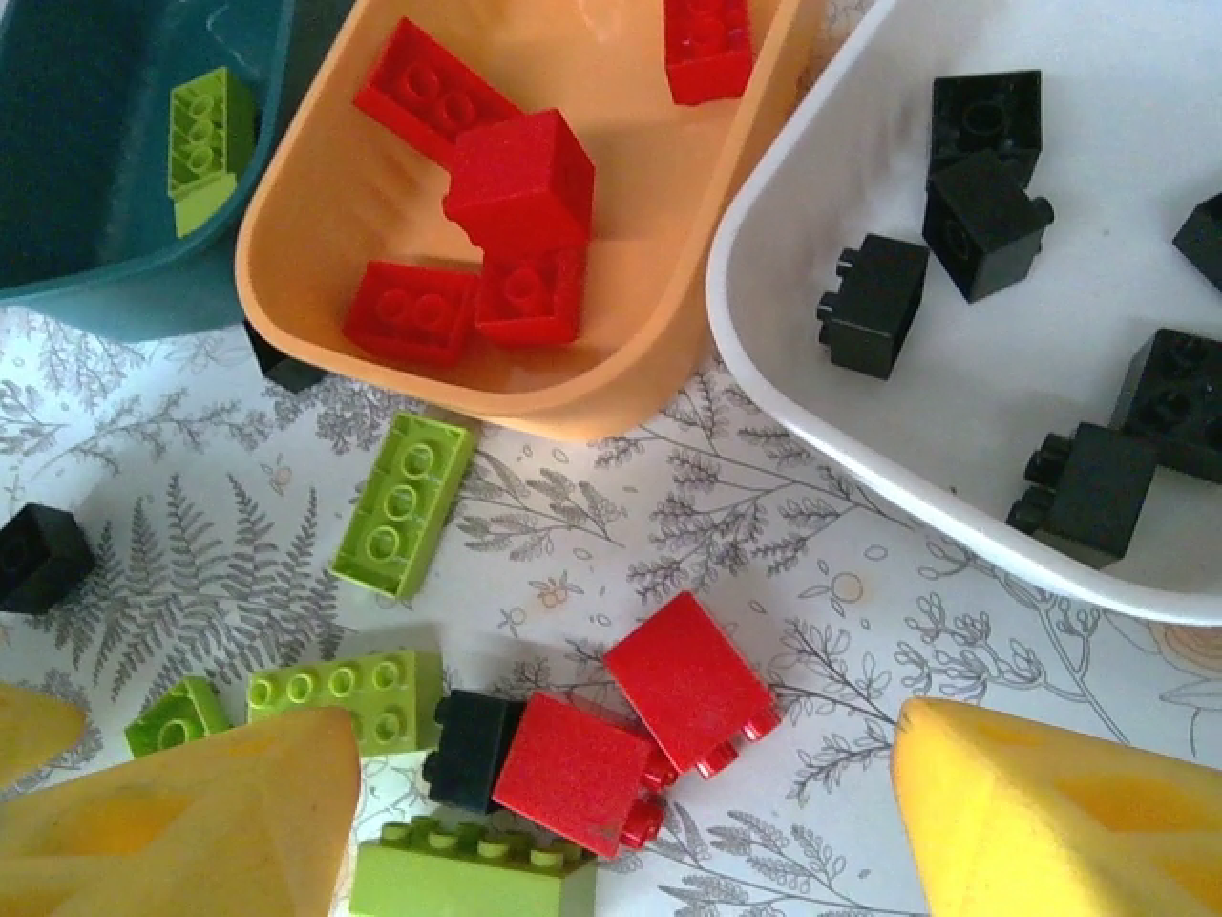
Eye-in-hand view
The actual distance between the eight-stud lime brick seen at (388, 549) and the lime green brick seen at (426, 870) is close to 10.7 cm.
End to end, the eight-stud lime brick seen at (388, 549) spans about 6.4 cm.
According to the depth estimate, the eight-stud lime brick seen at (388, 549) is 26.8 cm from the camera.
